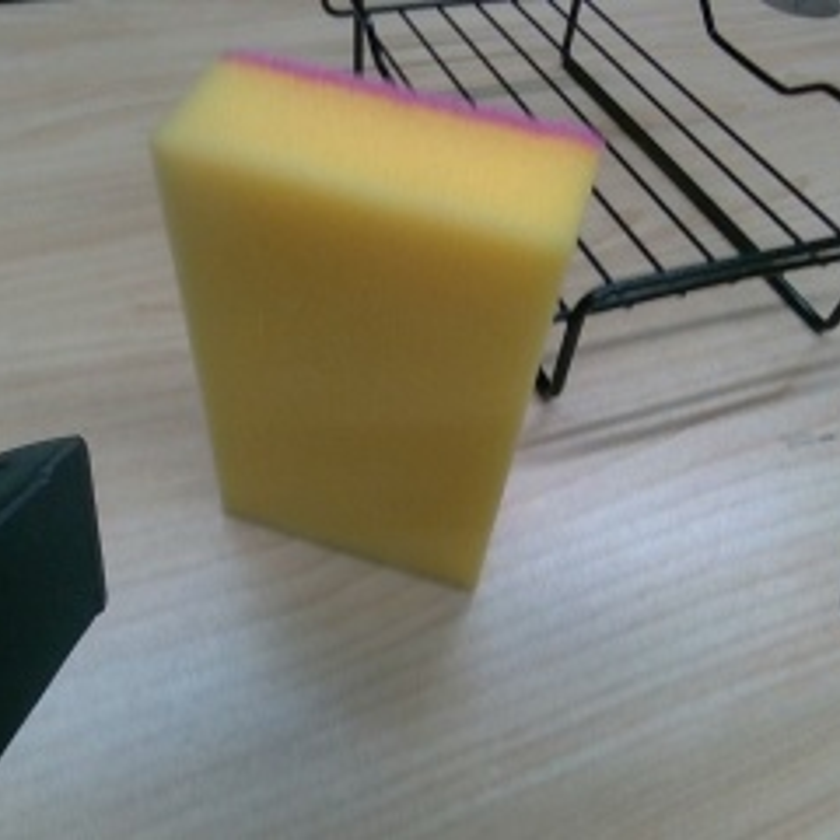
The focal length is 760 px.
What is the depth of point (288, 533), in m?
0.199
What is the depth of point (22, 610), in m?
0.073
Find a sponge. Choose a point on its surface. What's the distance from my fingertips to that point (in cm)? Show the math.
Where the fingertips would meet: at (460, 471), depth: about 11.4 cm
Sponge: at (376, 204), depth: about 11.7 cm
Ahead = object depth - fingertip depth = 11.7 - 11.4 = 0.3 cm
Right of the fingertips: about -1.3 cm
Down from the fingertips: about -4.1 cm
Straight-line distance = sqrt(ahead^2 + right^2 + down^2) = sqrt(0.3^2 + (-1.3)^2 + (-4.1)^2) = 4.3 cm
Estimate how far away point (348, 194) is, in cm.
11.7
